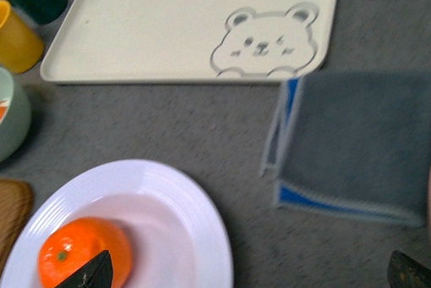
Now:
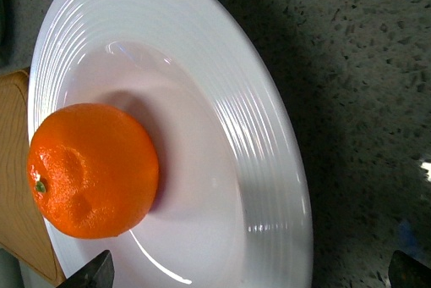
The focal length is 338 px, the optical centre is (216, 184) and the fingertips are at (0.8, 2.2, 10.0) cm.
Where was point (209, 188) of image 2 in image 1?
[168, 282]
